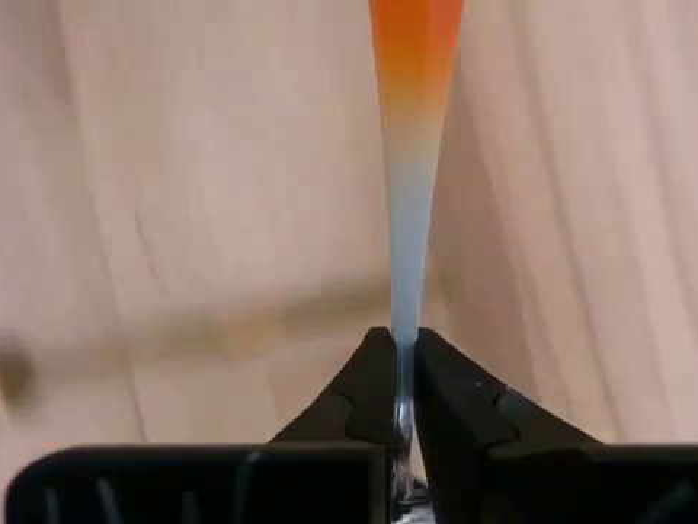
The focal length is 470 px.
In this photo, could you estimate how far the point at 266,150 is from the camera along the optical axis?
0.548ft

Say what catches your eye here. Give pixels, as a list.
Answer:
- slim utensil handle (410, 160)

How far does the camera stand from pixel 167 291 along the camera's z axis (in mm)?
167

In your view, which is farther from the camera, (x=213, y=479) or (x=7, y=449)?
(x=7, y=449)

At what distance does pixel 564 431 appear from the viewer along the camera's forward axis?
0.200 ft

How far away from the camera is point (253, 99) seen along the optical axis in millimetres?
167

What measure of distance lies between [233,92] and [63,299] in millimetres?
94

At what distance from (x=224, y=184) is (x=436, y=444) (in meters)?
0.119

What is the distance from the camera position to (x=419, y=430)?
0.096 metres

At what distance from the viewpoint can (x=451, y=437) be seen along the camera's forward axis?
75 millimetres

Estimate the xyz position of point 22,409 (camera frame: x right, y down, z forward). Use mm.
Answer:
(-115, 52, 168)

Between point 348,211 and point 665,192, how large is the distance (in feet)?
0.376

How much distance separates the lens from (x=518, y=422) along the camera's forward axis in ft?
0.207

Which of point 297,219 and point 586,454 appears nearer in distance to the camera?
point 586,454

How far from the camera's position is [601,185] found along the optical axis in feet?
0.542

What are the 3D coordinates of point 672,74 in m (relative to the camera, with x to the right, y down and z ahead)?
(0.117, -0.068, 0.165)
